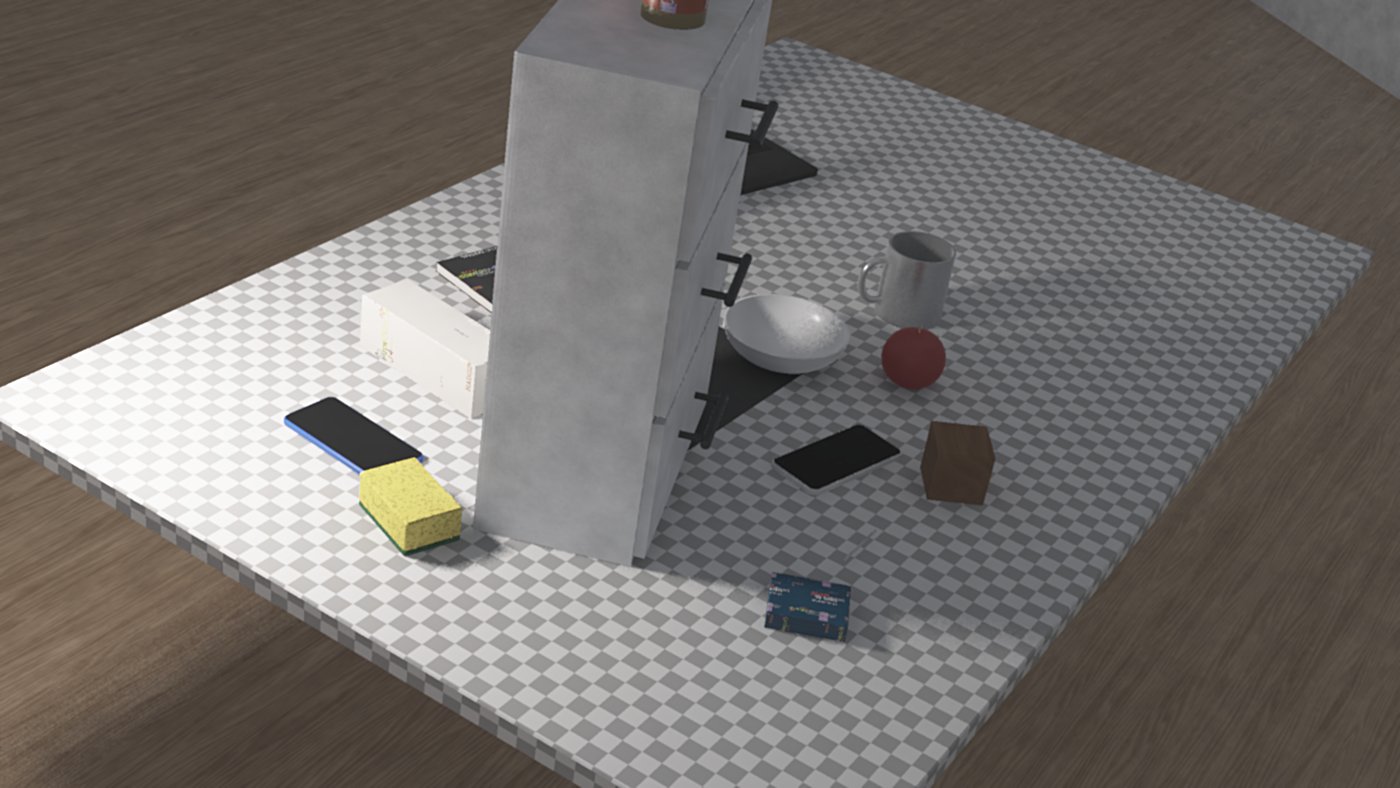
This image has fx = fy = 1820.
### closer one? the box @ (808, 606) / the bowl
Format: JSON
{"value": "box"}

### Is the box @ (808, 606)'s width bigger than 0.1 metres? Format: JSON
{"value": false}

